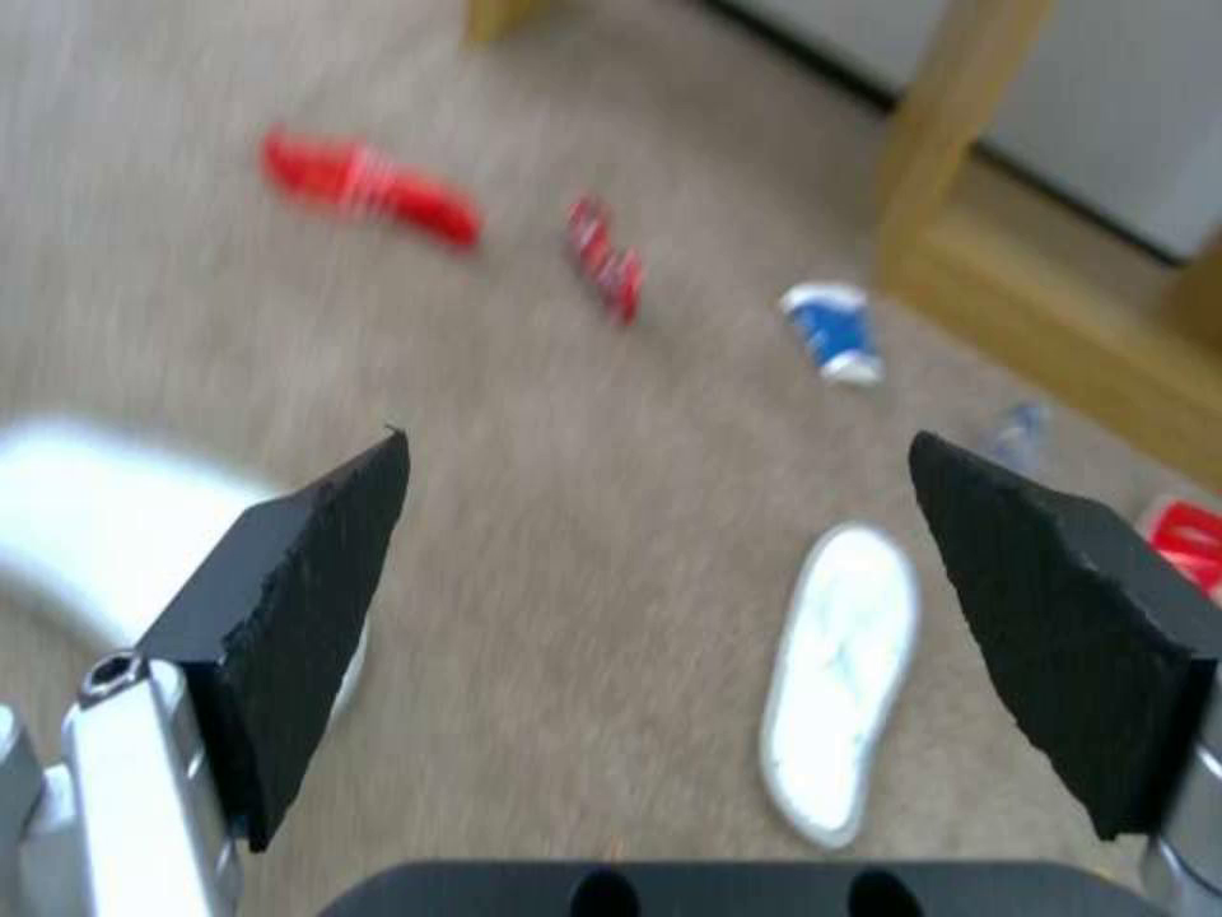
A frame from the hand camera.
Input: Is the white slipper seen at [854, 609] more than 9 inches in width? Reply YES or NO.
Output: NO
